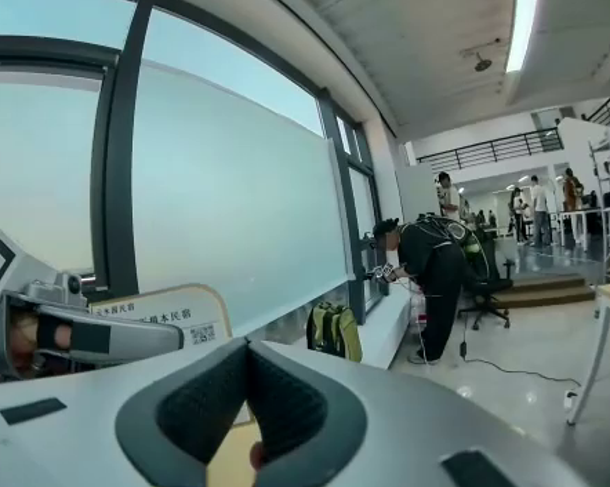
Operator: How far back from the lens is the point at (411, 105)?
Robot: About 2.59 meters.
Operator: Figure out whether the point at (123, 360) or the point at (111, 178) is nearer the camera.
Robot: The point at (123, 360).
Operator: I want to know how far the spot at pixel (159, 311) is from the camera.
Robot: About 0.12 meters.
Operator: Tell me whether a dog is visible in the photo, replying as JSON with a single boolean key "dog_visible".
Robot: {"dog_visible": false}
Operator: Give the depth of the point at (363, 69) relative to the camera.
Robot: About 1.74 meters.
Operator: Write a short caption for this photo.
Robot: Gripper's view of a busy, bright workspace
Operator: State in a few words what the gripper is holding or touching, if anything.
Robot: a flat, light yellowish card or board
